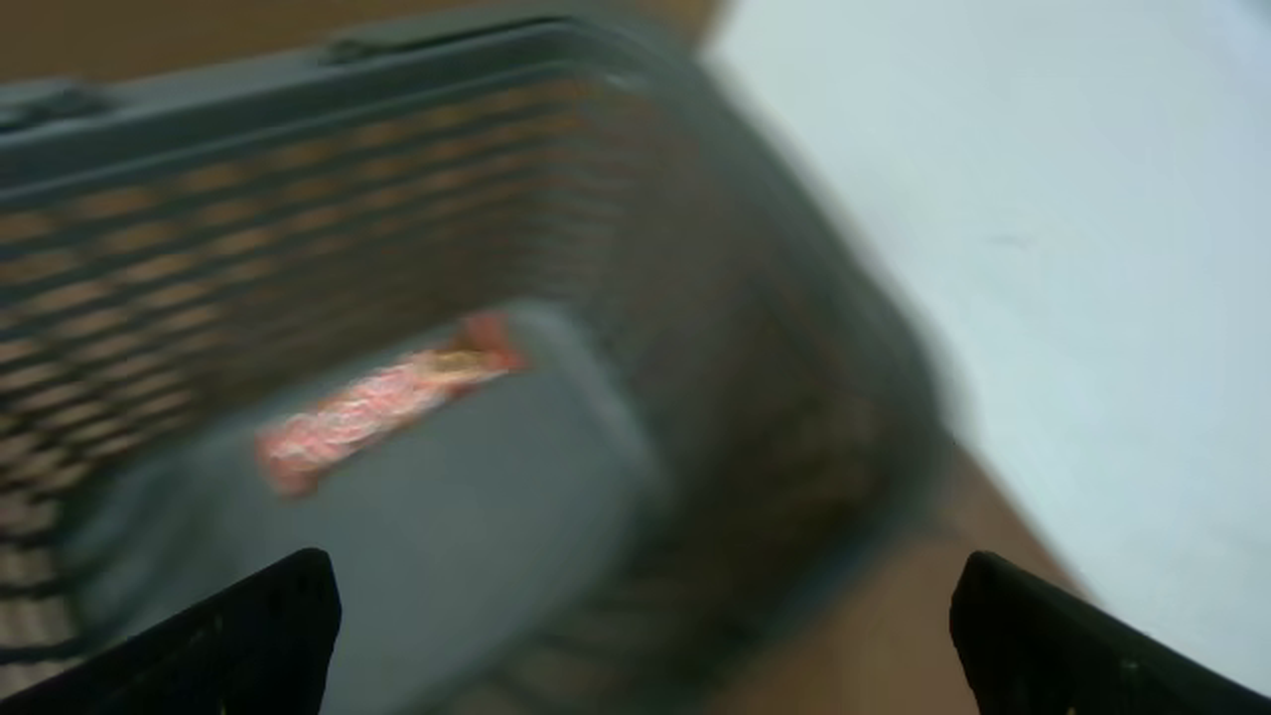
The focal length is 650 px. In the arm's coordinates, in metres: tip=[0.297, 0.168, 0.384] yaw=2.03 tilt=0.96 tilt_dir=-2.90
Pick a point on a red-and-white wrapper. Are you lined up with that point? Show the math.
Red-and-white wrapper: pixel (404, 390)
Spot straight below the gripper: (464, 660)
Offset right in the image ≈ -0.064 m
Offset up in the image ≈ 0.172 m
Image right, in the arm's axes = (cos(yaw), sin(yaw)) = (cos(2.03), sin(2.03)) = (-0.443, 0.896)
Image up, in the arm's axes = (-sin(yaw), cos(yaw)) = (-0.896, -0.443)
Move = offset right × image right + offset up × image up = -0.064 × (-0.443, 0.896) + 0.172 × (-0.896, -0.443) = (-0.126, -0.134) m
New position = tip + move = (0.297, 0.168) + (-0.126, -0.134) = (0.171, 0.034) m
Length of the move = √((-0.126)² + (-0.134)²) = 0.184 m
Lined up (within 0.02 m)? 0.184 ≥ 0.02, so no
